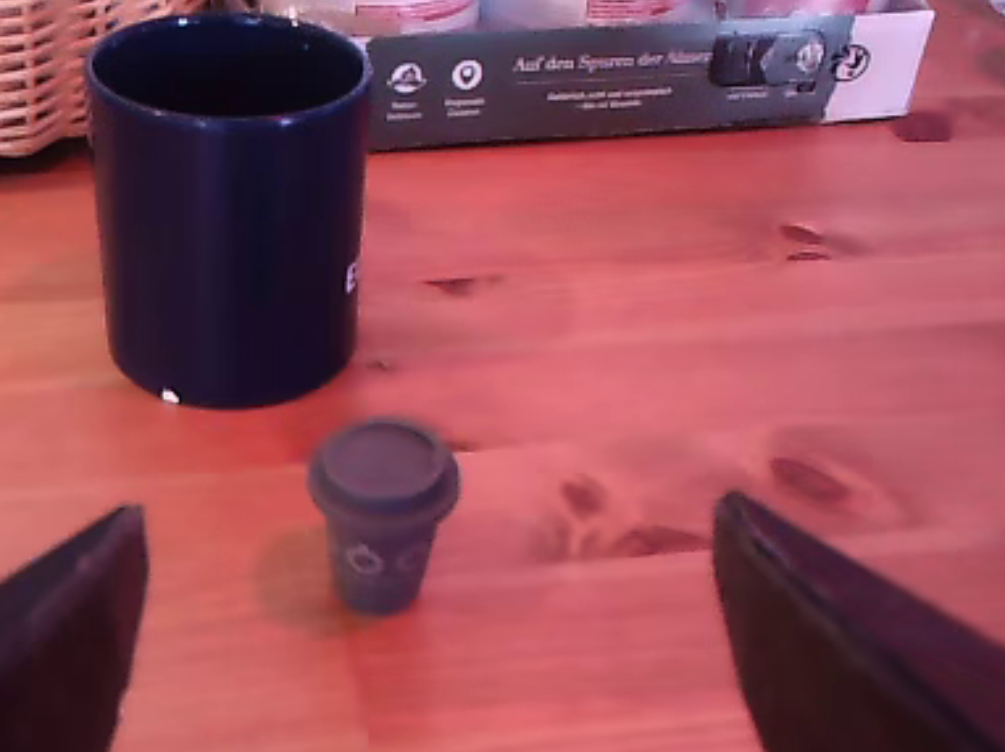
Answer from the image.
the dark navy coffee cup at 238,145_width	7.6 cm.
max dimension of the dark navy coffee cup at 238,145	12.4 cm.
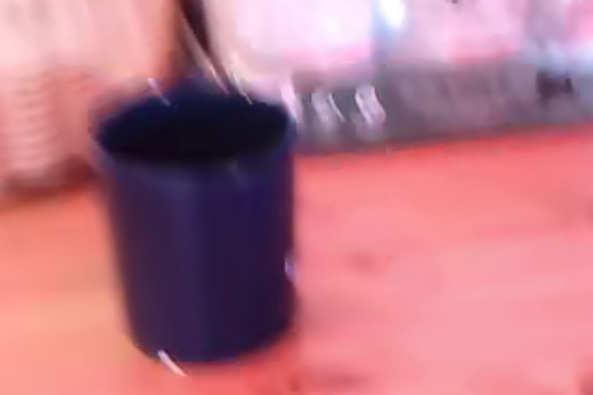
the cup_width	7.0 cm.
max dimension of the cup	12.1 cm.
